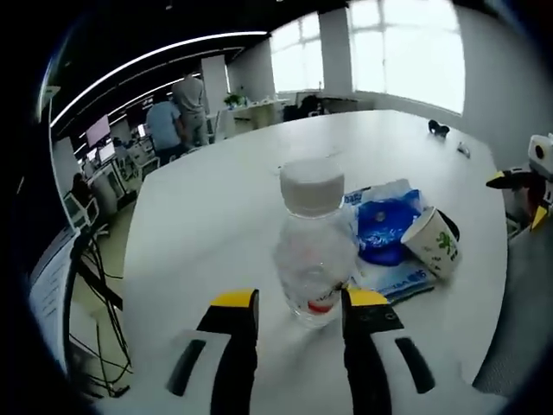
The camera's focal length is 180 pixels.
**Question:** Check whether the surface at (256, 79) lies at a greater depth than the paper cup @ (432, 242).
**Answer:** Yes

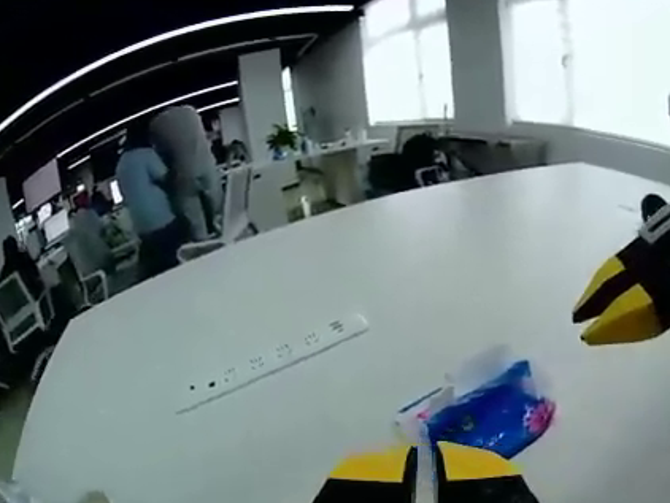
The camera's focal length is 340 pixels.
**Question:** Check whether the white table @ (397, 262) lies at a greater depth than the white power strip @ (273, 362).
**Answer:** Yes

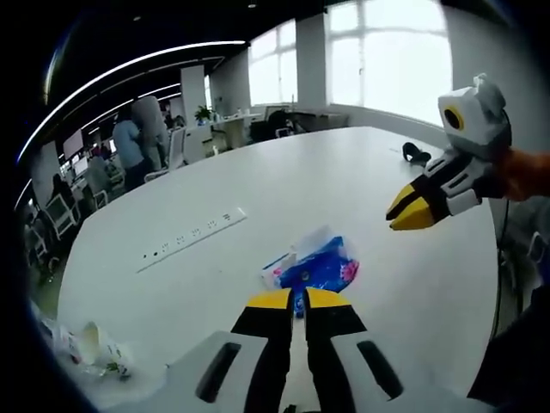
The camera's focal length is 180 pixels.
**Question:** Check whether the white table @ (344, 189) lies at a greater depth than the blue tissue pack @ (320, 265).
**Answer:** Yes

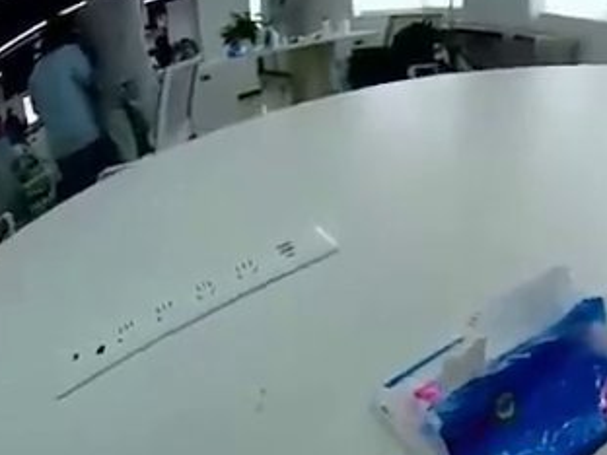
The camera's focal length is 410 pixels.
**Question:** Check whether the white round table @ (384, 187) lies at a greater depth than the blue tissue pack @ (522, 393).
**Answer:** Yes

